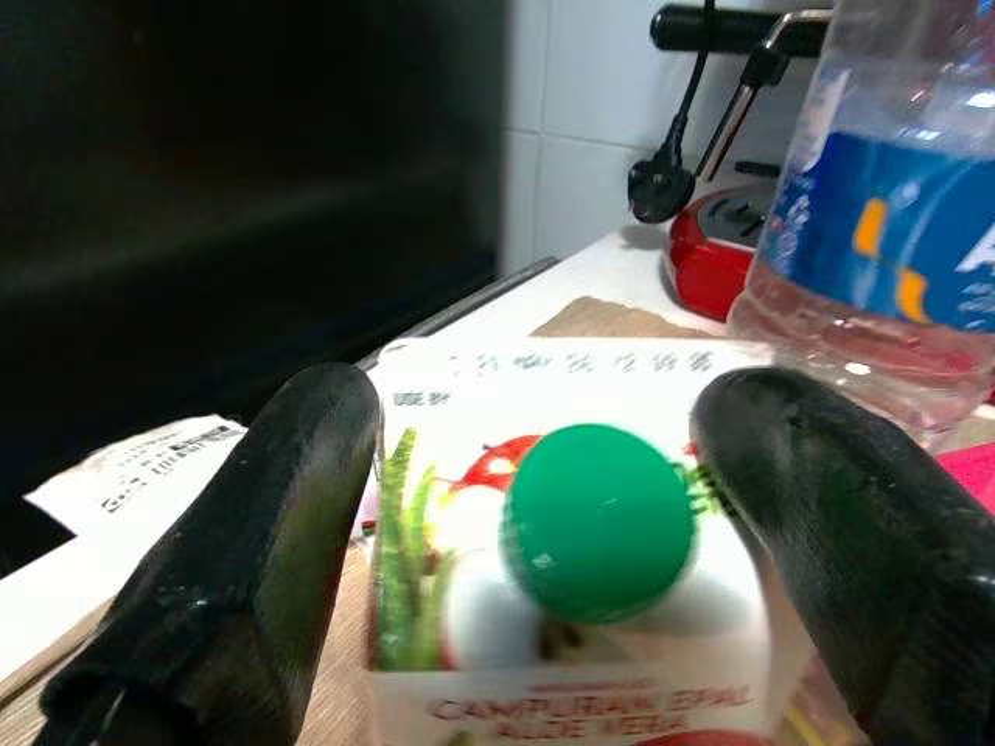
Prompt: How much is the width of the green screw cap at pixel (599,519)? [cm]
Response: approx. 2.4 cm

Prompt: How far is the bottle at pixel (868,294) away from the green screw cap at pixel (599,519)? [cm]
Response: approx. 8.3 cm

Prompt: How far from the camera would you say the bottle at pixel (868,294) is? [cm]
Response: approx. 12.4 cm

